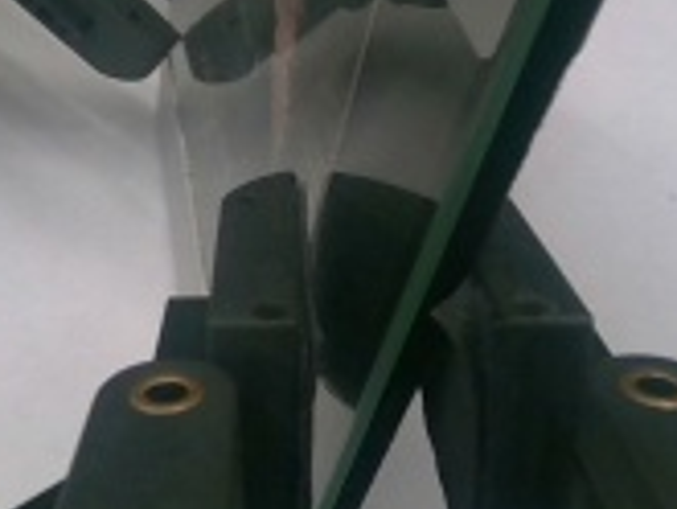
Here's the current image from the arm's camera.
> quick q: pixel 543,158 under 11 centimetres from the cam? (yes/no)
No
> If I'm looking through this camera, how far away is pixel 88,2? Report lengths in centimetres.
19.9
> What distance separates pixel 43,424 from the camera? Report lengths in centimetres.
18.8
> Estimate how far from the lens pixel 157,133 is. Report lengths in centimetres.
24.9
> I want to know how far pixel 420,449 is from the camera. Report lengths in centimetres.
18.5
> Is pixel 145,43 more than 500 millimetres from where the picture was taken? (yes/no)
No
